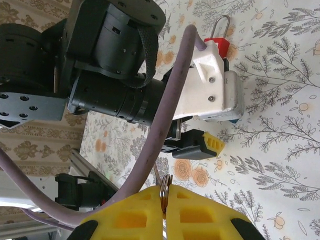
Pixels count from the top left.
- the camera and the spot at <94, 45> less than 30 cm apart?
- Yes.
